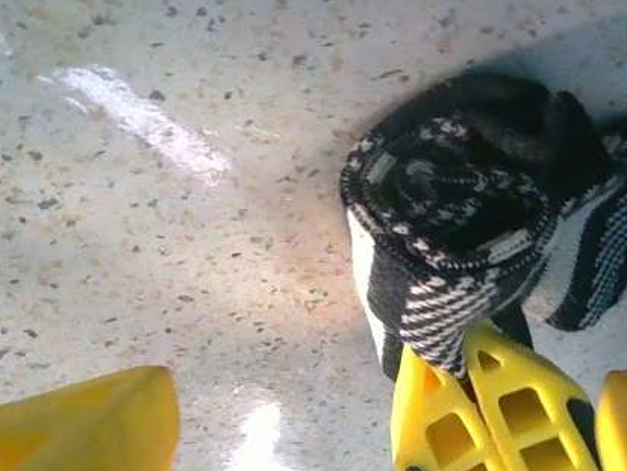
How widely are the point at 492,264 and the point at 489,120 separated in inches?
1.30

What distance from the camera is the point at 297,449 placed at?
258 millimetres

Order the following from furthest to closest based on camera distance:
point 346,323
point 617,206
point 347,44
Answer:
point 346,323, point 617,206, point 347,44

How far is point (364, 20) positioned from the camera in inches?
4.56

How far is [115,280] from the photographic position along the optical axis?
6.05 inches

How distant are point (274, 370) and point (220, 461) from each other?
0.063 metres

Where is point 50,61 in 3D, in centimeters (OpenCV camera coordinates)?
(-4.7, -3.1, 10.8)

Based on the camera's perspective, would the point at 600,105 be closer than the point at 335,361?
Yes

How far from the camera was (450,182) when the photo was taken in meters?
0.125

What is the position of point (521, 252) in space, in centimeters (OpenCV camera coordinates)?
(4.3, 0.4, 11.9)

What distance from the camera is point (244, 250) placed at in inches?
6.22

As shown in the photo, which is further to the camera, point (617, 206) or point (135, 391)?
point (617, 206)

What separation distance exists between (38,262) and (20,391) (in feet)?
0.175

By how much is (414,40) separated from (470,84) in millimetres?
19

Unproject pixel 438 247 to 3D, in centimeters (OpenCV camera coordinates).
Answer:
(2.6, 0.2, 12.1)

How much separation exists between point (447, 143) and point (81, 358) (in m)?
0.117

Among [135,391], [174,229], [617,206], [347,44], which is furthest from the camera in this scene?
[617,206]

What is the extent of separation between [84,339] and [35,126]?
0.071 m

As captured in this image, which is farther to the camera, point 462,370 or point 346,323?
point 346,323

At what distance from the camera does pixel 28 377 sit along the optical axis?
0.174 meters

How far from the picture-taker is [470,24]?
0.402 ft

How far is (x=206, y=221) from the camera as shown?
0.147 meters

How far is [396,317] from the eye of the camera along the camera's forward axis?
14.0 centimetres
